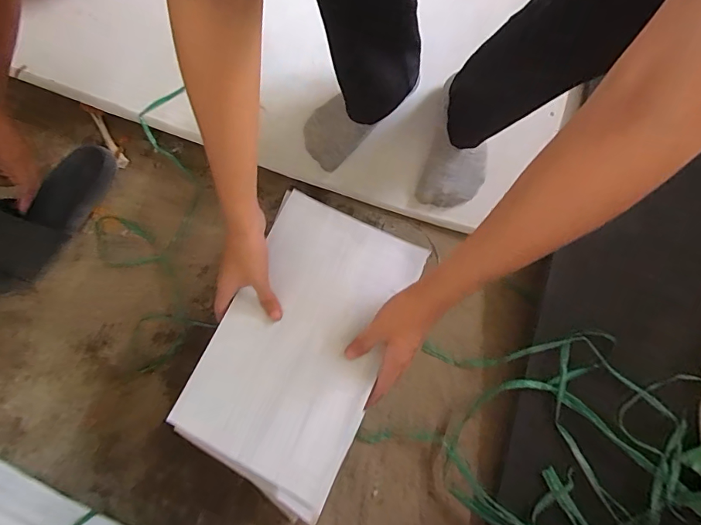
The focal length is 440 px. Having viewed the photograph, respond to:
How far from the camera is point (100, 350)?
59.2 cm

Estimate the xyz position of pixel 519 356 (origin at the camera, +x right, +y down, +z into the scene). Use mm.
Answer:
(205, 113, 587)

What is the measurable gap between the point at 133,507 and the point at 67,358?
212mm

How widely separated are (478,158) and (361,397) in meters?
0.377

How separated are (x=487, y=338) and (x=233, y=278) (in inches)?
14.00

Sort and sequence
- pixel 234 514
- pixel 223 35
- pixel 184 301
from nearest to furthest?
pixel 223 35 → pixel 234 514 → pixel 184 301

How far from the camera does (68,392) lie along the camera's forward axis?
0.576 metres

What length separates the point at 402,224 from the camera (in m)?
0.668

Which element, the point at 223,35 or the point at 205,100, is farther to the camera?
the point at 205,100

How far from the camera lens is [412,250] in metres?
0.486

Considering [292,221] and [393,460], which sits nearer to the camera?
[292,221]

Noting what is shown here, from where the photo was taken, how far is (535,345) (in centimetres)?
58.3

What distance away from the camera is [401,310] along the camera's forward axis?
0.417m

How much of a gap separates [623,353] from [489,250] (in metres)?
0.341

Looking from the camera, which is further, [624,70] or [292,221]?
[292,221]

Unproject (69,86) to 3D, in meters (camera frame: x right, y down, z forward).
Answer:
(-0.539, -0.337, 0.747)

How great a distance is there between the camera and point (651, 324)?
56.8 cm

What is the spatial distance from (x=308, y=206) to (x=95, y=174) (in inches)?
15.81

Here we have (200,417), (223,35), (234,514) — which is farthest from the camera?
(234,514)

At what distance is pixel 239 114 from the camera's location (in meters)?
0.326

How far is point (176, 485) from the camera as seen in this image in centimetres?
55.7

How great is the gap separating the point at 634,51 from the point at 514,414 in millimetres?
459

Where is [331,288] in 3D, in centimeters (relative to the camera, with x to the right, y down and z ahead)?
(-2.3, 2.6, 48.0)
